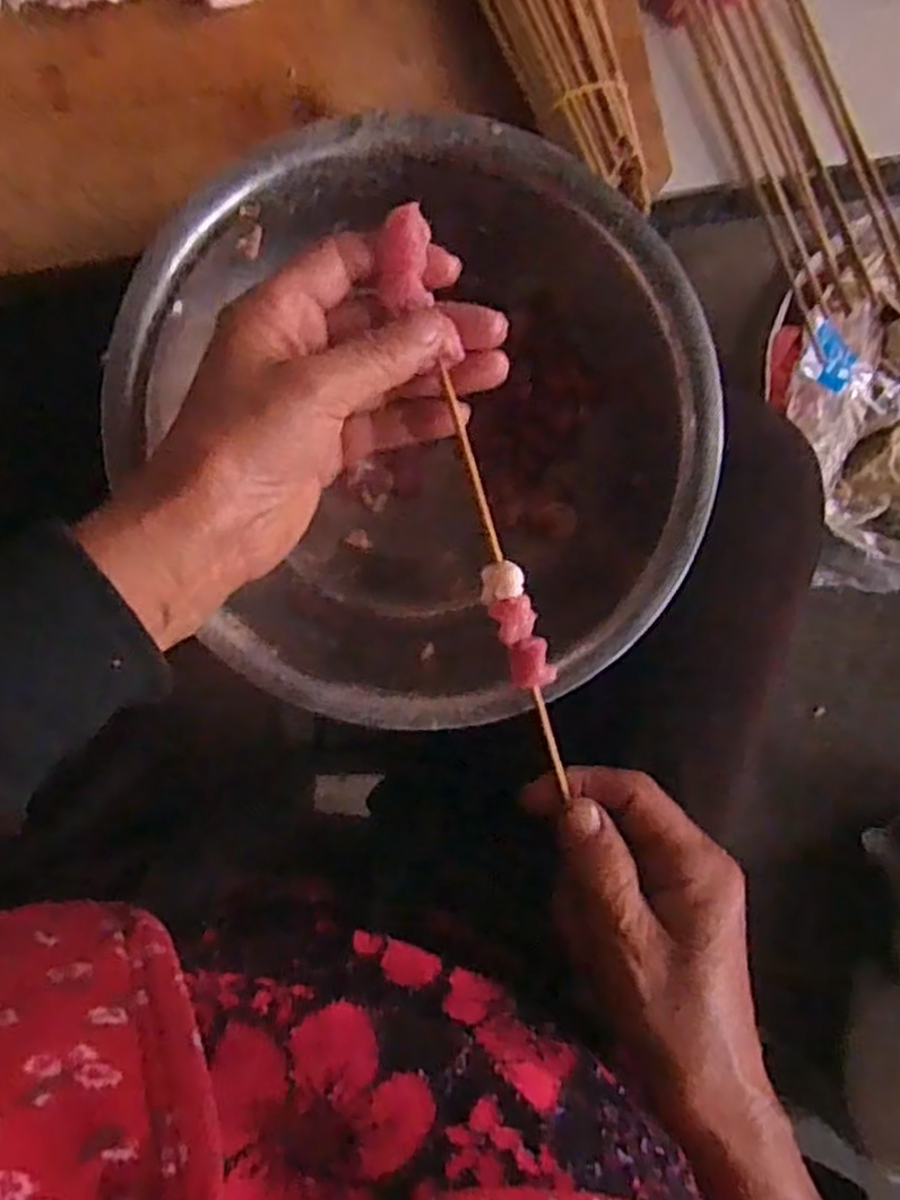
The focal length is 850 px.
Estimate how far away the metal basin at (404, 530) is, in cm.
36.9
